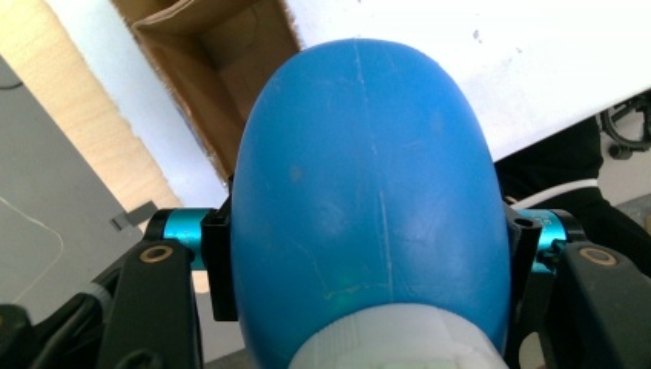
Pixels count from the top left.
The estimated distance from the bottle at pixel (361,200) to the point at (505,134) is 43.8 centimeters.
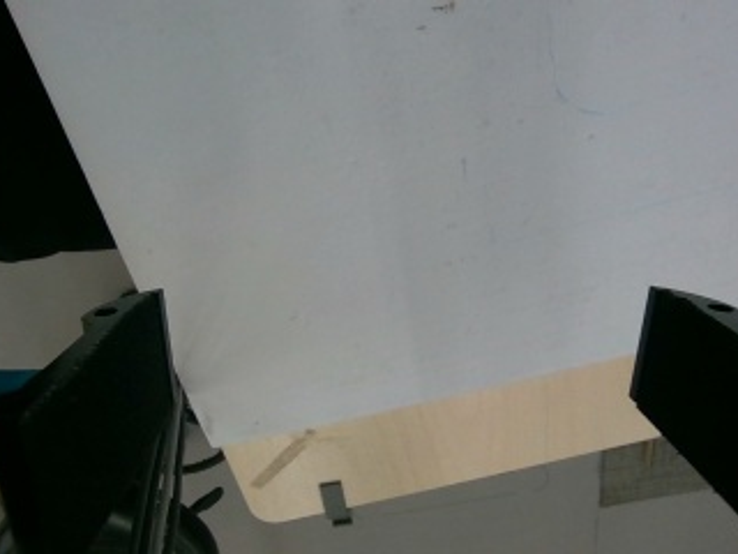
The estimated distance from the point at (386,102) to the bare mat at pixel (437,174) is 5.8 centimeters.
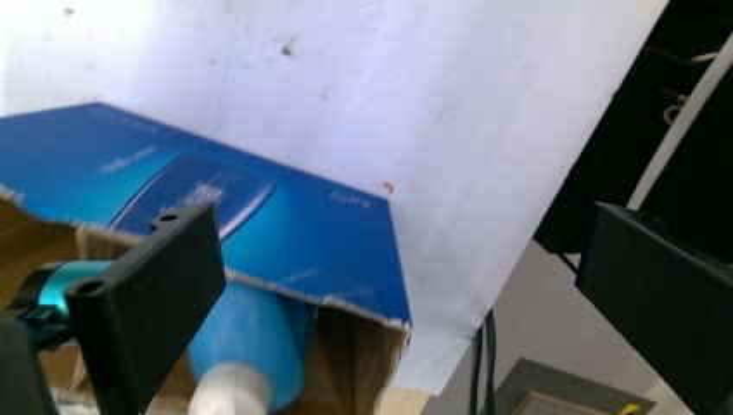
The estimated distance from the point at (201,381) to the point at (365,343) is 11.6 centimeters.
